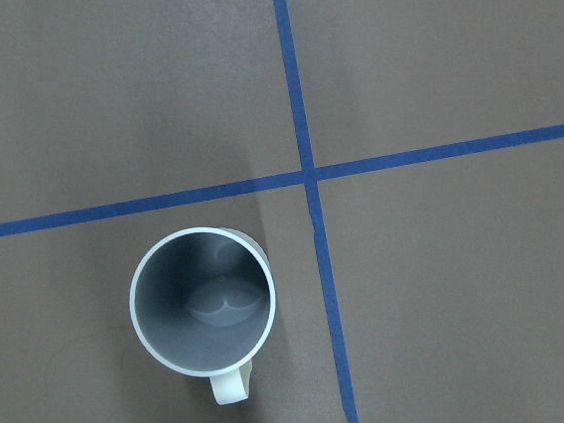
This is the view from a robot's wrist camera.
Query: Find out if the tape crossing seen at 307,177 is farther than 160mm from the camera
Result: Yes
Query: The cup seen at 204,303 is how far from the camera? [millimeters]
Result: 361mm
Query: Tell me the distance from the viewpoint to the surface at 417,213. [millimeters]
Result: 365mm
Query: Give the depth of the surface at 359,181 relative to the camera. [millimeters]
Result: 364mm
